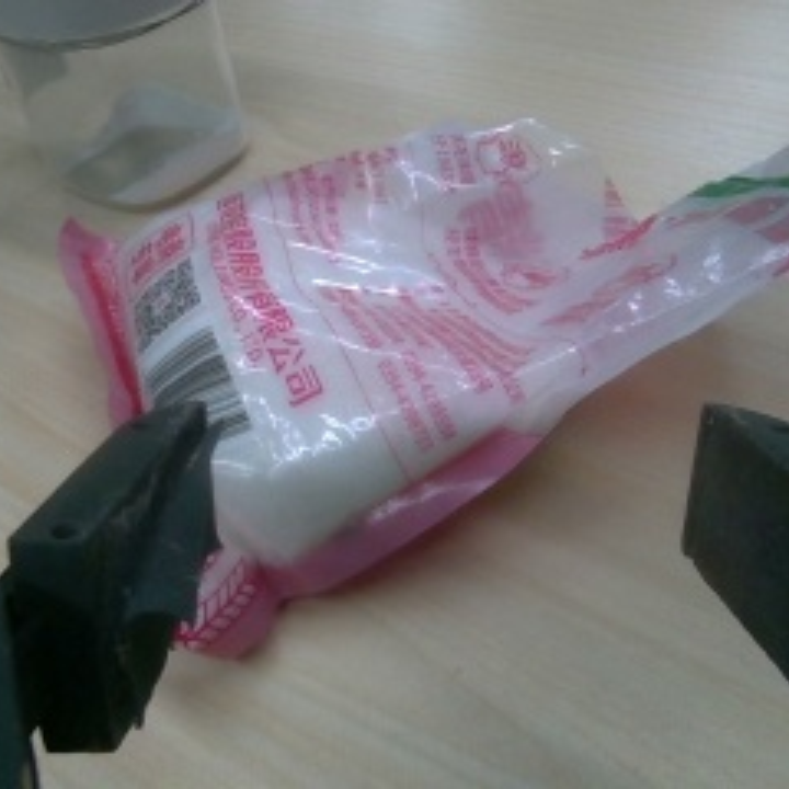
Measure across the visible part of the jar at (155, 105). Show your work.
Real size ≈ 8.2 cm
Endpoints: (21, 105), (238, 105)
Apparent size = 238 − 21 = 217 px
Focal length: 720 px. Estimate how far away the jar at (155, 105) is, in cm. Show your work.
Depth = focal length × real size ÷ apparent size = 720 × 8.2 ÷ 217 = 27.2 cm
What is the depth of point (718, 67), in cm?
33.7
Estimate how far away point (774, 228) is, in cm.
16.3
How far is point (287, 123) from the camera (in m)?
0.331
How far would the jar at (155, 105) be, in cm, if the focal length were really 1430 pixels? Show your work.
Depth = focal length × real size ÷ apparent size = 1430 × 8.2 ÷ 217 = 54.0 cm
